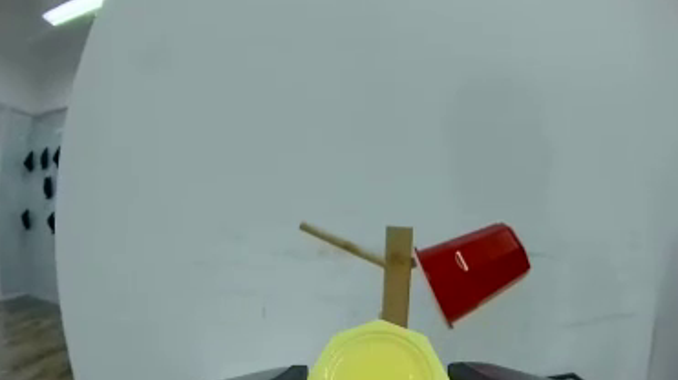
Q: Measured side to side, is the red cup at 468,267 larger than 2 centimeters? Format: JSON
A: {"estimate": true}
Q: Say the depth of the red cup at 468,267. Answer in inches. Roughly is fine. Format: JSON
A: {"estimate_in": 8}
